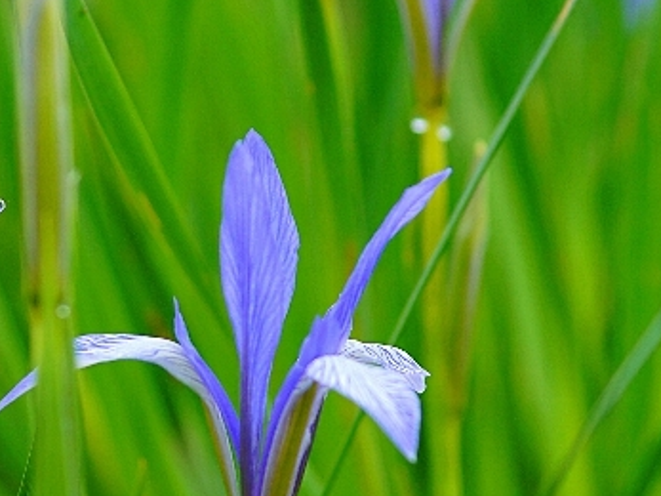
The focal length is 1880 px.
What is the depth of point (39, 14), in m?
0.21
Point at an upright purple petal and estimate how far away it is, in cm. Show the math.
Location: (256, 275)
Endpoints: (252, 466), (256, 134)
Size in the image = sqrt((256 - 252)**2 + (466 - 134)**2) = 332 px
Actual size ~ 4.7 cm
Depth = focal length * actual size / size in the image = 1880 * 4.7 / 332 = 26.6 cm
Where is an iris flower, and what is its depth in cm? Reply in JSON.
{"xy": [258, 338], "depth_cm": 27.1}
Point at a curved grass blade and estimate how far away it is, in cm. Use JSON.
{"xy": [507, 113], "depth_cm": 31.4}
